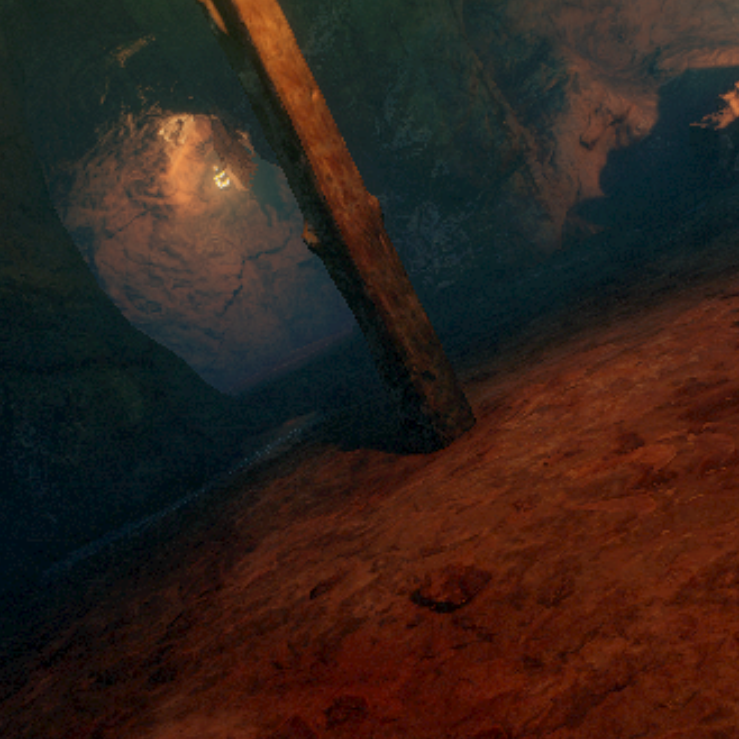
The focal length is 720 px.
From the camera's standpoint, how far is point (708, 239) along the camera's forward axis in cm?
609

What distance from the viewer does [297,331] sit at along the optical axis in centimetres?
1745

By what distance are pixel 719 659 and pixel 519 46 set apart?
11190 mm

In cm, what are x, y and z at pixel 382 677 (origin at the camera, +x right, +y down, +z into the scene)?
(4, 92, 207)

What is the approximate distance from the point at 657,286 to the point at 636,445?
123 inches

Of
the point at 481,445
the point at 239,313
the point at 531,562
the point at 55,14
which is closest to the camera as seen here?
the point at 531,562

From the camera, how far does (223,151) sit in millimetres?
12830

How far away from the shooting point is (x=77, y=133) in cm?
1131

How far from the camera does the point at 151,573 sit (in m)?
4.34

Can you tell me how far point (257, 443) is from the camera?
7.28 metres

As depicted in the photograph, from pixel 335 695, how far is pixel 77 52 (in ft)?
31.3

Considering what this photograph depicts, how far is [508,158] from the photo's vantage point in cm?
1016

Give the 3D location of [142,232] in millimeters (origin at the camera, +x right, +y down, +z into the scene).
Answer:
(-4902, -2912, 16012)

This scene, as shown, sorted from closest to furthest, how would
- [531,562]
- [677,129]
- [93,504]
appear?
[531,562], [93,504], [677,129]

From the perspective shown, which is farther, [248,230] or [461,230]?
[248,230]

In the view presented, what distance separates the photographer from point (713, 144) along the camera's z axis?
9.89 m

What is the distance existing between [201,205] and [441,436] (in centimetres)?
1403

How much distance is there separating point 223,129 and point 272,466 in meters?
8.76

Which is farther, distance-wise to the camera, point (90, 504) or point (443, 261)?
point (443, 261)

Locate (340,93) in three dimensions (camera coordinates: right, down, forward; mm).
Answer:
(-384, -3745, 10156)

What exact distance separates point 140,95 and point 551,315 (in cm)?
837

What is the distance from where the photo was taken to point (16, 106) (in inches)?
280

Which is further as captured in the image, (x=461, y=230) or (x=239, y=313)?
(x=239, y=313)
